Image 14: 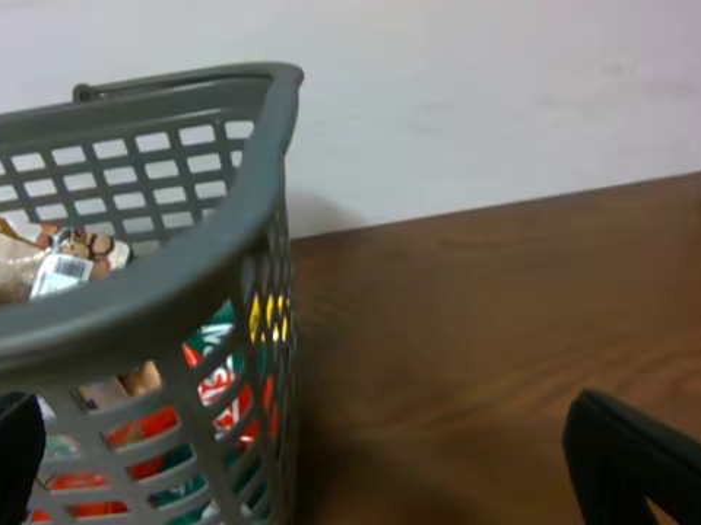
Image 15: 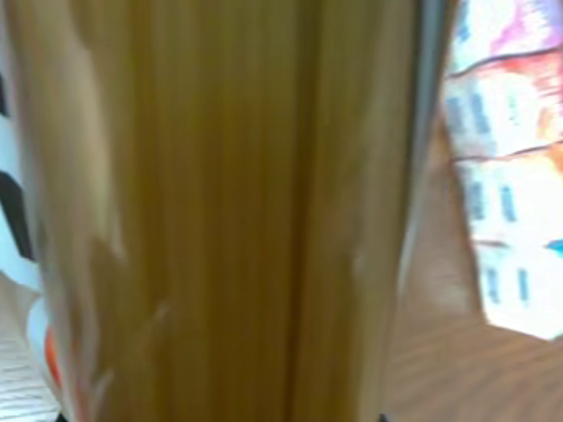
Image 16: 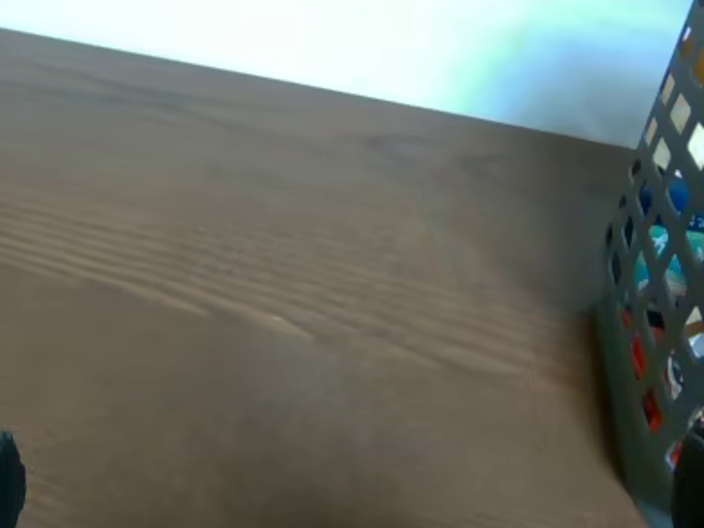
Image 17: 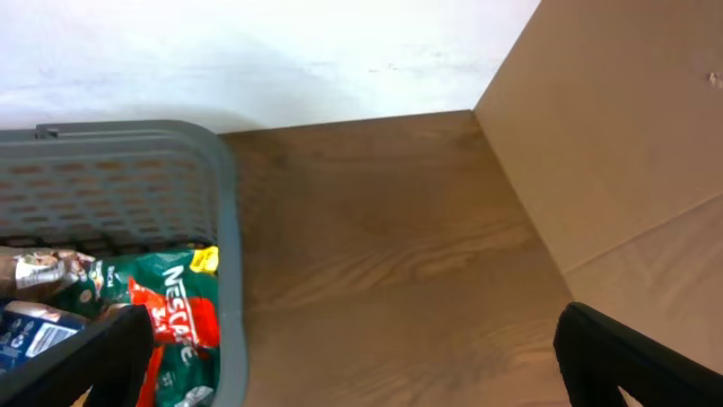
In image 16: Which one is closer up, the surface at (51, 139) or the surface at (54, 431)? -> the surface at (54, 431)
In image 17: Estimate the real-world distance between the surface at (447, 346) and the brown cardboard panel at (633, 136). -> 40.8 cm
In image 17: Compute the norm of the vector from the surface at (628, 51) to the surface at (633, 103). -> 7.0 cm
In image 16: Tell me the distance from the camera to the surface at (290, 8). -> 56.7 cm
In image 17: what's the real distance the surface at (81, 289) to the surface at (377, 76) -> 55.7 cm
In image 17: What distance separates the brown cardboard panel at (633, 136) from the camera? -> 50.9 cm
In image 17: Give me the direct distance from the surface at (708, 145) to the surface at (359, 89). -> 51.5 cm
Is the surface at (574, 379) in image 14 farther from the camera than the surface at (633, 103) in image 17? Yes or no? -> no
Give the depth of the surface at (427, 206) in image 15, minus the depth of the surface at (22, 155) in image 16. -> -6.6 cm
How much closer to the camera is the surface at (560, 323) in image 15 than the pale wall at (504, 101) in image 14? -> 29.1 cm
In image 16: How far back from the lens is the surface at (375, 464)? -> 27.6 cm
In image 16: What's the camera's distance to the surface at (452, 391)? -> 31.9 cm
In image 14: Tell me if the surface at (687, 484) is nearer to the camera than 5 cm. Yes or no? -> no
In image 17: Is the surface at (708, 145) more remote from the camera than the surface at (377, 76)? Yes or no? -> no
